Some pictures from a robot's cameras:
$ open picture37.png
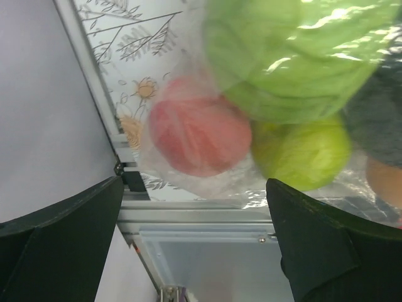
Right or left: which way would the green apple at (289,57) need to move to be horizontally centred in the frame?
Left

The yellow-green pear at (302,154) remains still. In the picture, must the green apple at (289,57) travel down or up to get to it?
Down

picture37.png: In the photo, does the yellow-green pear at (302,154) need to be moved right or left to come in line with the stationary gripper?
Left

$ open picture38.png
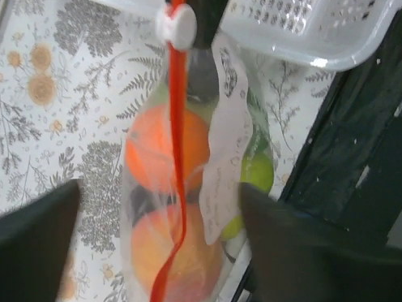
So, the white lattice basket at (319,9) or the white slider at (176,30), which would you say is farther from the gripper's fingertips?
The white lattice basket

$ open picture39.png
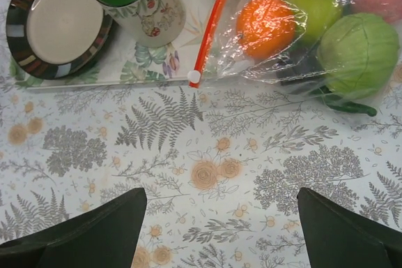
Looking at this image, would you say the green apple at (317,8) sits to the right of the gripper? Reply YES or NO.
YES

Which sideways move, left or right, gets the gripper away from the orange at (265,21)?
Left

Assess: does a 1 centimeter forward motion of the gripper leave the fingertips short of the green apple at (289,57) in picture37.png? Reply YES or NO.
YES

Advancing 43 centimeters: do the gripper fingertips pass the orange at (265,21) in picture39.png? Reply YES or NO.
YES

